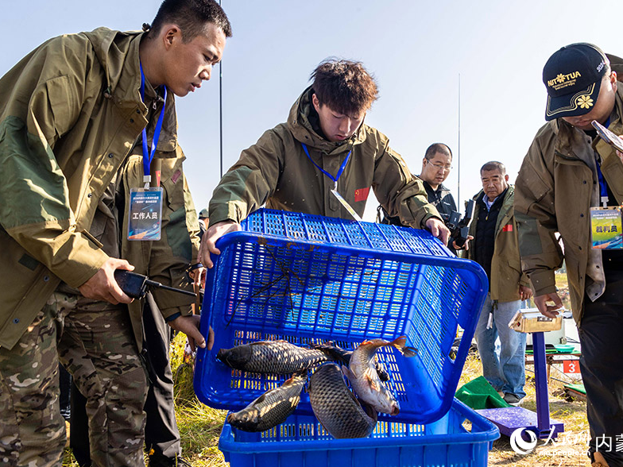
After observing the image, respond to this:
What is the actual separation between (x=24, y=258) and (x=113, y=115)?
24.1 inches

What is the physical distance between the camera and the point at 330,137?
2.86m

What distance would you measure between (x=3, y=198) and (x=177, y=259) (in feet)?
2.72

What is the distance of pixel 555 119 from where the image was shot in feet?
9.02

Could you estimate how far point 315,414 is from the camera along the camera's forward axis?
182 centimetres

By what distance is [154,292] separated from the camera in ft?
7.74

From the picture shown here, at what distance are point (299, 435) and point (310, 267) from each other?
665 mm

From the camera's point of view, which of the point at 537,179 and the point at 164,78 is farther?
the point at 537,179

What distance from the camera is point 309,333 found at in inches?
98.7

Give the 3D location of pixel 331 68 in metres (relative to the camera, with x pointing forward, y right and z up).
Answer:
(2.83, 0.11, 0.88)

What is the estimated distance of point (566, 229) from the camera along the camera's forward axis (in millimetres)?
2878

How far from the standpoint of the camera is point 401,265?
2.19 meters

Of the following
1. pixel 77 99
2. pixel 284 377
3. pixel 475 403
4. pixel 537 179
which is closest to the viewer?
pixel 77 99

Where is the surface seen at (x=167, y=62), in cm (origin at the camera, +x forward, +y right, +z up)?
(214, -58, 69)

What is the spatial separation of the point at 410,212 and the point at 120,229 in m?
1.43

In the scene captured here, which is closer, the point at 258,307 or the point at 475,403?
the point at 258,307

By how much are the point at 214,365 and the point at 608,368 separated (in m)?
2.03

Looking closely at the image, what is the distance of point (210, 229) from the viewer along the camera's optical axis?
197 cm

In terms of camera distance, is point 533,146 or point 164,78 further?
point 533,146

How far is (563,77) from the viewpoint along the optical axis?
102 inches

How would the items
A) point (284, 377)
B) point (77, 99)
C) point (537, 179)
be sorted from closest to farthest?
point (77, 99)
point (284, 377)
point (537, 179)

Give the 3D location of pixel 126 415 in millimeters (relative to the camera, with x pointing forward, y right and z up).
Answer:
(2207, -764, -754)

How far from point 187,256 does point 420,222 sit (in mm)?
1143
